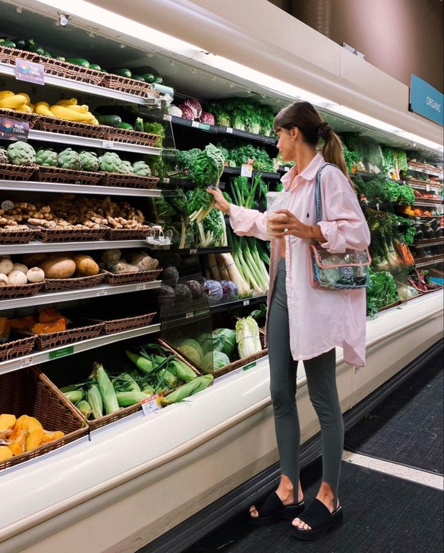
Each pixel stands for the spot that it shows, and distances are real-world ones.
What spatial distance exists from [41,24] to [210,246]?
5.20 ft

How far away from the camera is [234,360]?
3.46 metres

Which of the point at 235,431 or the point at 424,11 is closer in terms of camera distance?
the point at 235,431

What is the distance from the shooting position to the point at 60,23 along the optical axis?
2.16 m

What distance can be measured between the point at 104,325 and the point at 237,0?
1.81m

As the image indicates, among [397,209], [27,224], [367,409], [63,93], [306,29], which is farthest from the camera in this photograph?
[397,209]

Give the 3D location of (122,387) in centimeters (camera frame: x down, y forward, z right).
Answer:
(55, 265, -50)

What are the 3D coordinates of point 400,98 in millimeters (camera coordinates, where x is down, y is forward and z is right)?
(-1643, 4902, 1643)

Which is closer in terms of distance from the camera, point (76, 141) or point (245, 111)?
point (76, 141)

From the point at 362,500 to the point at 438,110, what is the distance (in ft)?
14.7

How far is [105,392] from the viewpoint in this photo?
253 cm

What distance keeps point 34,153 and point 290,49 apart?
1.81 metres

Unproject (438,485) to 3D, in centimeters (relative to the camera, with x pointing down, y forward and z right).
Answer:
(125, 318, 129)

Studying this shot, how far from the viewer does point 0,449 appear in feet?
6.61

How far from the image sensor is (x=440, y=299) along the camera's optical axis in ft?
19.4

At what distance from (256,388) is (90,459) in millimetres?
1084

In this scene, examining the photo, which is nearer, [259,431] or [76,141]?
[76,141]

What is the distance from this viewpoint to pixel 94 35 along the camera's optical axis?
2.41m

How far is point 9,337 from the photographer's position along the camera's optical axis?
2.37 m

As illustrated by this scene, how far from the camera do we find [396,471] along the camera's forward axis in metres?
3.35

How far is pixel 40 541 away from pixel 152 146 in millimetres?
1837

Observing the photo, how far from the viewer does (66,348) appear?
235cm

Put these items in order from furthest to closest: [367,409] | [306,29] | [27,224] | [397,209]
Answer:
[397,209], [367,409], [306,29], [27,224]
